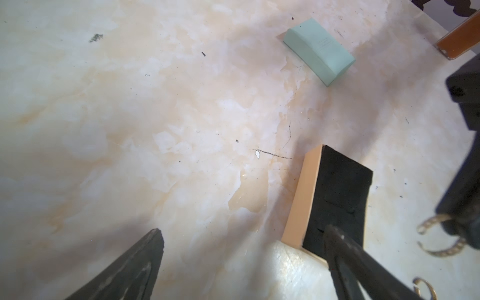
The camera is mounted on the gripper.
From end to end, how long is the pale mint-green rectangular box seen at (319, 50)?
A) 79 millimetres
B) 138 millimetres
A
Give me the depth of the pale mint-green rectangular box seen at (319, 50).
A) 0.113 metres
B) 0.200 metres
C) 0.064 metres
B
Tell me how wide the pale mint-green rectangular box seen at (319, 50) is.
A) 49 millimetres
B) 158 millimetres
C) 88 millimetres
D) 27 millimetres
A
